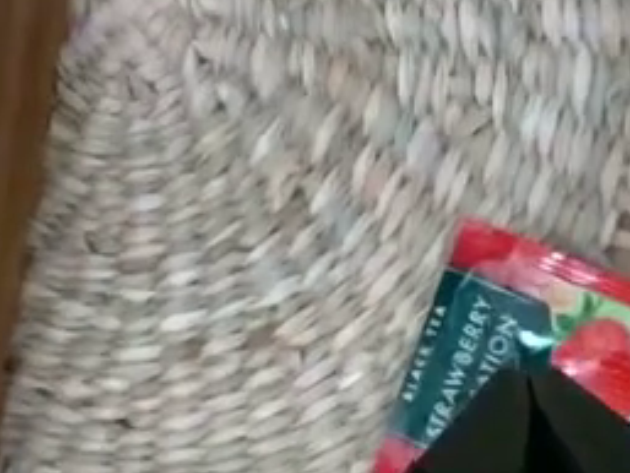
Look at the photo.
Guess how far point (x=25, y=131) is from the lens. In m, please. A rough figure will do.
0.21 metres
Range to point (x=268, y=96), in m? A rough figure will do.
0.20 metres
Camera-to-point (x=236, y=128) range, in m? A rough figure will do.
0.20 metres
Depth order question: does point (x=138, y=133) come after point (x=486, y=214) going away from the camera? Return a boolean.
True
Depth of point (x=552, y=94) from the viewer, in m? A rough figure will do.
0.17 metres
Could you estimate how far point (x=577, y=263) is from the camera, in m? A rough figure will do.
0.17 metres
